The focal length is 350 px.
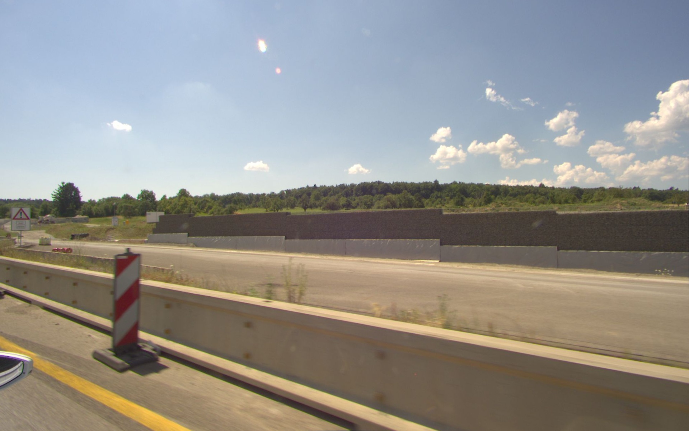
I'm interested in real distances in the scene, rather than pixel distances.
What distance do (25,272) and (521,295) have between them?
17.6 metres

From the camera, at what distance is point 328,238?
42.1m

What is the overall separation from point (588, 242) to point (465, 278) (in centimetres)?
1456

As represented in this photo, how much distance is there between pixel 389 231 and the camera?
38.1m

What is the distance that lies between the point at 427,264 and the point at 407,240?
6014 millimetres

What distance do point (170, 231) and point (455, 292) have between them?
53959 mm

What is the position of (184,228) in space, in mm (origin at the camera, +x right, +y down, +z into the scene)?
(-25861, 971, 56671)

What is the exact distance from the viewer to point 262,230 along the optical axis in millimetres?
47801

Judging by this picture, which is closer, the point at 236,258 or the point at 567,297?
the point at 567,297

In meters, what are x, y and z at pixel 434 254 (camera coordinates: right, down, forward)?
(8.93, 3.12, 35.21)

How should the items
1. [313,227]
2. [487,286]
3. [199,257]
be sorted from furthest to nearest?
1. [313,227]
2. [199,257]
3. [487,286]

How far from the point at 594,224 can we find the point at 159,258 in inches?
1470

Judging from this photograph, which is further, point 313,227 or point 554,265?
point 313,227

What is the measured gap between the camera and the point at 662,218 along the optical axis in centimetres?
2652

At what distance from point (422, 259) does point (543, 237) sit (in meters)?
10.9

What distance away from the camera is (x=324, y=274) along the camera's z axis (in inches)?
875

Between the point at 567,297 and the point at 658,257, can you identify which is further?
the point at 658,257

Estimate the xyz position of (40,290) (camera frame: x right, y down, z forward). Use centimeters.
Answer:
(-632, 136, 731)

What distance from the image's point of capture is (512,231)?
104 feet

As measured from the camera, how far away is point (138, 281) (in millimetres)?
4221

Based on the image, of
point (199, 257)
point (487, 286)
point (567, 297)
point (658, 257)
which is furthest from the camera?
point (199, 257)

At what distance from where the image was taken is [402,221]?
123ft

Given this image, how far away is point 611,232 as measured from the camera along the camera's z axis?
1108 inches
